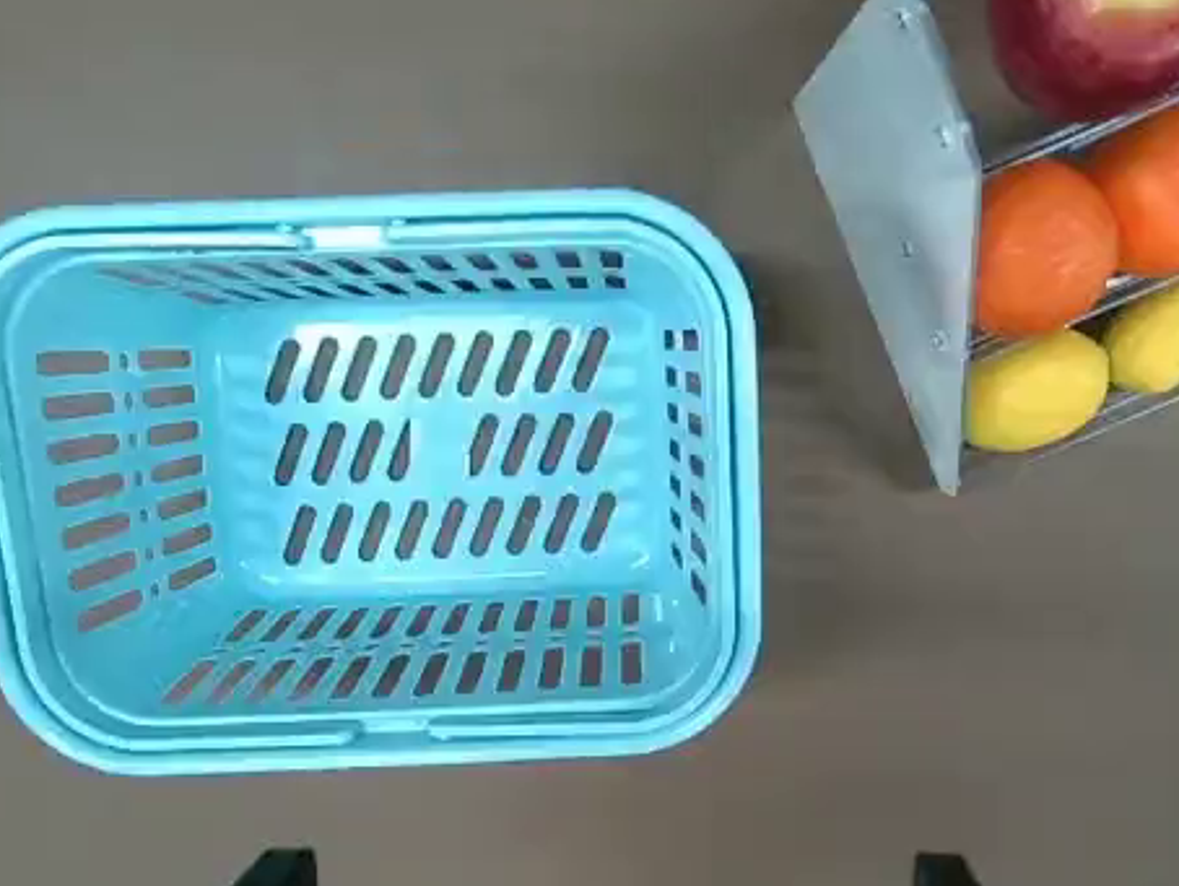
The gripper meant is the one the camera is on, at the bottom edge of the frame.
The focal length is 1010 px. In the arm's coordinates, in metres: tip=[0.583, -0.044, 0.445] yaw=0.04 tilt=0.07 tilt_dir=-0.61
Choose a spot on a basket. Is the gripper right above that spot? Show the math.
Basket: at (736, 463)
Where the gripper would land: (628, 499)
Error right in the image: about 0.046 m
Error up in the image: about 0.037 m
Image right, in the arm's axes = (cos(yaw), sin(yaw)) = (cos(0.04), sin(0.04)) = (0.999, 0.040)
Image up, in the arm's axes = (-sin(yaw), cos(yaw)) = (-0.040, 0.999)
Move = error right * image right + error up * image up = 0.046 * (0.999, 0.040) + 0.037 * (-0.040, 0.999) = (0.044, 0.039) m
Goal = tip + move = (0.583, -0.044) + (0.044, 0.039) = (0.627, -0.005) m
Length of the move = sqrt(0.044^2 + 0.039^2) = 0.059 m
Lined up (within 0.02 m)? 0.059 >= 0.02, so no
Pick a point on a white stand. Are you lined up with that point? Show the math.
White stand: at (889, 242)
Where the gripper would land: (628, 499)
Error right in the image: about 0.131 m
Error up in the image: about 0.136 m
Image right, in the arm's axes = (cos(yaw), sin(yaw)) = (cos(0.04), sin(0.04)) = (0.999, 0.040)
Image up, in the arm's axes = (-sin(yaw), cos(yaw)) = (-0.040, 0.999)
Move = error right * image right + error up * image up = 0.131 * (0.999, 0.040) + 0.136 * (-0.040, 0.999) = (0.125, 0.141) m
Goal = tip + move = (0.583, -0.044) + (0.125, 0.141) = (0.708, 0.097) m
Length of the move = sqrt(0.125^2 + 0.141^2) = 0.188 m
Lined up (within 0.02 m)? 0.188 >= 0.02, so no
